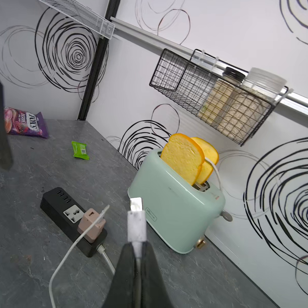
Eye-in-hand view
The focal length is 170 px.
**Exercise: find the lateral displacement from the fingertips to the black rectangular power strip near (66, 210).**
Left 152 mm

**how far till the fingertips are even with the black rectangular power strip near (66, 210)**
211 mm

